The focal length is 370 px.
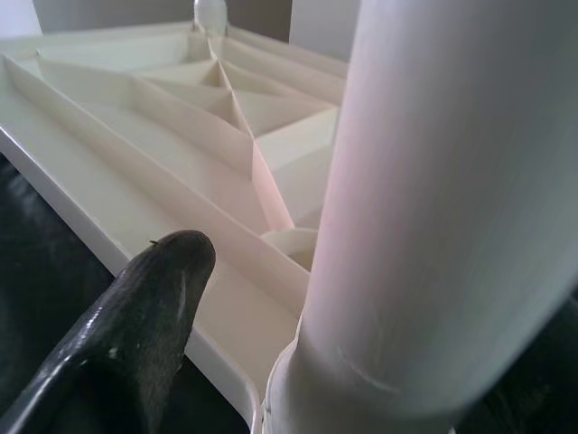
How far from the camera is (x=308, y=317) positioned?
0.228 feet

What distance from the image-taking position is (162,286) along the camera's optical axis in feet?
0.229

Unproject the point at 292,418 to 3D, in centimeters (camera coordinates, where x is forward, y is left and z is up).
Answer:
(7.5, 0.0, -4.3)

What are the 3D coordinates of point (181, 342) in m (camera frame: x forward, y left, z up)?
(0.072, 0.021, -0.026)

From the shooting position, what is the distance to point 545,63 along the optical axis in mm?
46

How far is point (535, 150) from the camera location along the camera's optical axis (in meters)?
0.050

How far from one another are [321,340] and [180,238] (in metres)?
0.041

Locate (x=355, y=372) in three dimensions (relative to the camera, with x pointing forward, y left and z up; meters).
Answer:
(0.060, -0.011, -0.026)

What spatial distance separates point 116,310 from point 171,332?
0.44 inches

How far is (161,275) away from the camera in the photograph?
0.071 m

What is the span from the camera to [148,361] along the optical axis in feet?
0.203

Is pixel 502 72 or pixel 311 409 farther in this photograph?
pixel 311 409

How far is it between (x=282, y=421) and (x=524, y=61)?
7.8 centimetres

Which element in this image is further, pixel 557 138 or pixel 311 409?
pixel 311 409

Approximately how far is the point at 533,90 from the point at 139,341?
0.228ft

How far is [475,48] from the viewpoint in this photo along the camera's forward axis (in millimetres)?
49

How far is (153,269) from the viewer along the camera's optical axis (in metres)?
0.072

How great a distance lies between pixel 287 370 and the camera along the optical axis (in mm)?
78
